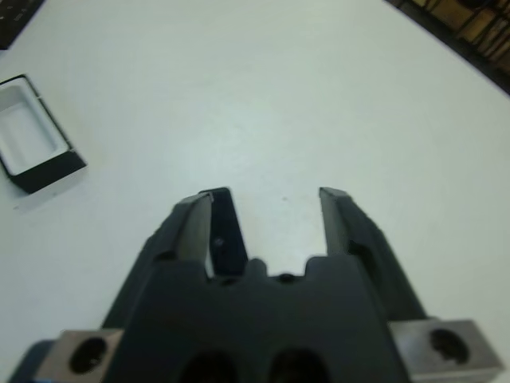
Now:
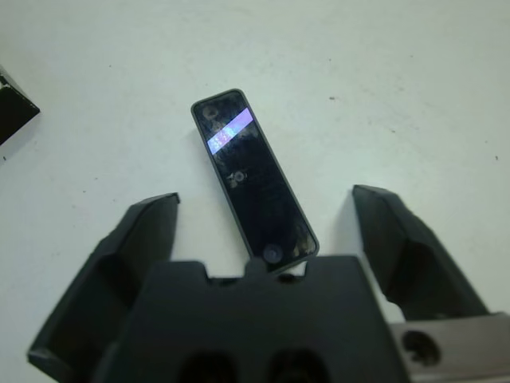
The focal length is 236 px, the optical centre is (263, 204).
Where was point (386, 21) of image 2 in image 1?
[327, 151]
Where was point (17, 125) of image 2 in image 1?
[68, 172]
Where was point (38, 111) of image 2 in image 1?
[85, 165]
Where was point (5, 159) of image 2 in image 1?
[55, 194]
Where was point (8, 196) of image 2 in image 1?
[55, 223]
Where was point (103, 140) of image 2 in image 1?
[131, 196]
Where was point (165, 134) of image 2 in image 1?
[174, 200]
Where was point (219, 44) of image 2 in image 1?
[220, 144]
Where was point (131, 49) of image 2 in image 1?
[161, 134]
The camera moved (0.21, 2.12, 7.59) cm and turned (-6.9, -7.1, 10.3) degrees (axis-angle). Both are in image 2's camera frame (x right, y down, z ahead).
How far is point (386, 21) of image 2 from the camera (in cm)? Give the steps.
Same point in image 1: (327, 151)
Lens distortion: small
Without the rotation = (327, 151) rotated by (6.9, 7.1, -10.3) degrees = (348, 103)
Parallax in y = 103 - 21 = 82 px
Pixels from centre = 103 - 204 = -101 px
Depth = (focal length * move down - pixels from centre * move ahead) / parallax = (236 * 2.12 - (-101) * 7.59) / 82 = (500.32 - (-766.59)) / 82 = 1266.91 / 82 = 15.5 cm
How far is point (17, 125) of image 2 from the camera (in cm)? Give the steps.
Same point in image 1: (68, 172)
Lens distortion: too large to triangulate
Depth ~ 13.0 cm
